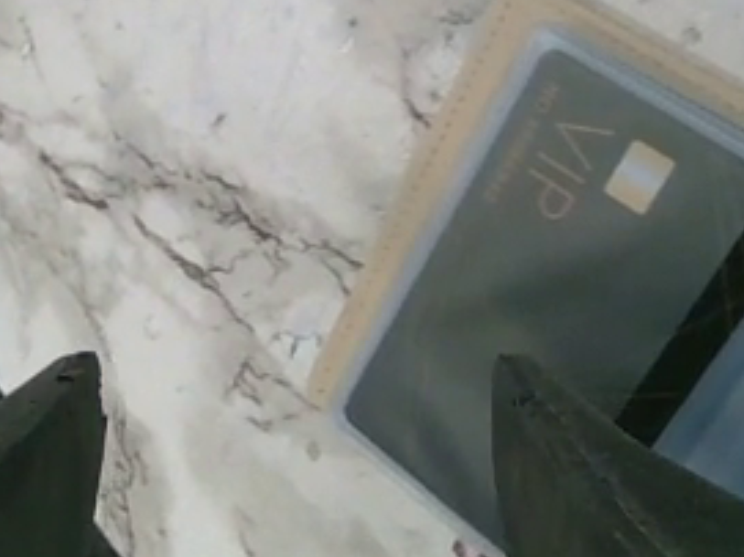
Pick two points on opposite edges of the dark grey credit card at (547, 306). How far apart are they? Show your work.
Actual span ≈ 5.4 cm
Endpoints: (437, 239), (685, 391)
Span in the image = sqrt((685 - 437)^2 + (391 - 239)^2) = 291 px
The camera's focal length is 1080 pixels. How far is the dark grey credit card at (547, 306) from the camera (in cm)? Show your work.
Depth = focal length * actual span / span in the image = 1080 * 5.4 / 291 = 20.0 cm
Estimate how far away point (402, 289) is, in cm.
21.6
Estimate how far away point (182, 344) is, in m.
0.27
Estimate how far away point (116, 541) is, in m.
0.29
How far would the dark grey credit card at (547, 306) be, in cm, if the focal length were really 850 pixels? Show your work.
Depth = focal length * actual span / span in the image = 850 * 5.4 / 291 = 15.8 cm
